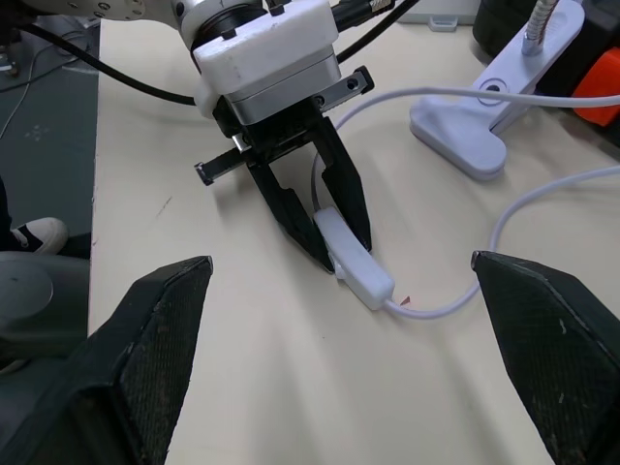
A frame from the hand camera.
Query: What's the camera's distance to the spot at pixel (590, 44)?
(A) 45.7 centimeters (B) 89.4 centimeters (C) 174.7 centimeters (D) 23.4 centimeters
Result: D
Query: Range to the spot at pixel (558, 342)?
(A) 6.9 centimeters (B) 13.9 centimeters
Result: A
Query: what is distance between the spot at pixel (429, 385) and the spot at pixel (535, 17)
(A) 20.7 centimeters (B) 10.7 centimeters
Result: A
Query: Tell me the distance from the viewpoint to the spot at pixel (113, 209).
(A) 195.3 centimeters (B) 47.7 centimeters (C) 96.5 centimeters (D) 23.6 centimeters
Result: D
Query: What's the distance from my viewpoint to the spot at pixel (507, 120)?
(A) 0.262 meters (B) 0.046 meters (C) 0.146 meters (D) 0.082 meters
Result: A
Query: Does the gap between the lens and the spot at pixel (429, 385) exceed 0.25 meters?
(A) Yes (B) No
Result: B
